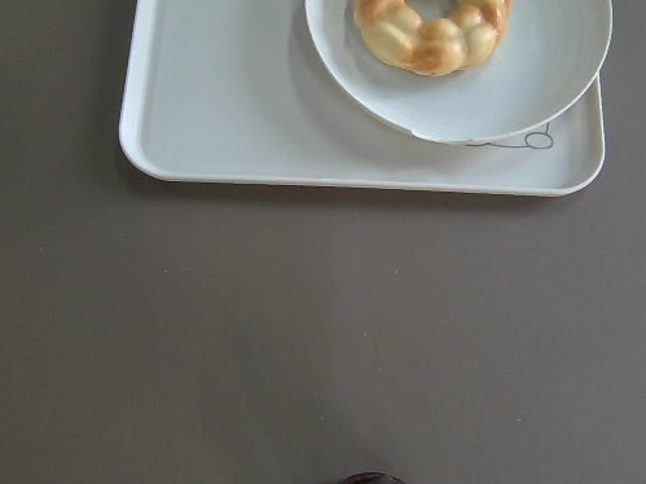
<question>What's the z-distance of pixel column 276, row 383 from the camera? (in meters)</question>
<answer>0.352 meters</answer>
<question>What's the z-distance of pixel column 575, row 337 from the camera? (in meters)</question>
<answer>0.357 meters</answer>
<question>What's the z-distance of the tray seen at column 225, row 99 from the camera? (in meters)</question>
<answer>0.406 meters</answer>
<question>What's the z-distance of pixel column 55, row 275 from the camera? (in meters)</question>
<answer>0.373 meters</answer>
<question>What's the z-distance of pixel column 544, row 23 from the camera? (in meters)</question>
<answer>0.411 meters</answer>
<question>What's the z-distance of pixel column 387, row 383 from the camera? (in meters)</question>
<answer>0.351 meters</answer>
